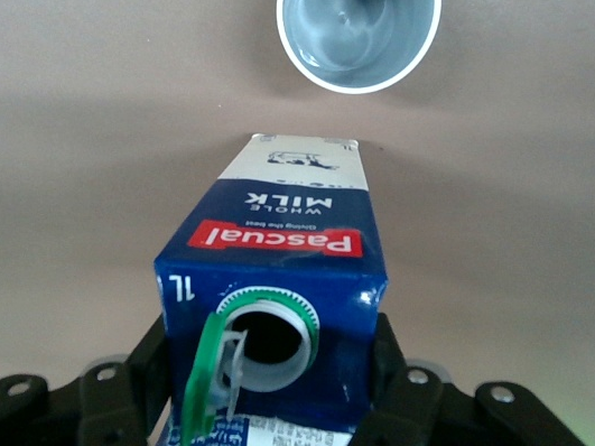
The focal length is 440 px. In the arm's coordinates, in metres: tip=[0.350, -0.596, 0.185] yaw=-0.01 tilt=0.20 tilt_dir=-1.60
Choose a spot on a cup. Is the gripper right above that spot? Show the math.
Cup: at (359, 2)
Where the gripper would land: (274, 346)
Offset right in the picture ≈ 0.052 m
Offset up in the picture ≈ 0.138 m
Picture right, in the arm's axes = (cos(yaw), sin(yaw)) = (cos(-0.01), sin(-0.01)) = (1.000, -0.010)
Picture up, in the arm's axes = (-sin(yaw), cos(yaw)) = (0.010, 1.000)
Move = offset right · picture right + offset up · picture up = 0.052 · (1.000, -0.010) + 0.138 · (0.010, 1.000) = (0.053, 0.137) m
New position = tip + move = (0.350, -0.596) + (0.053, 0.137) = (0.403, -0.459) m
Length of the move = √(0.053² + 0.137²) = 0.147 m
Lined up (within 0.02 m)? 0.147 ≥ 0.02, so no
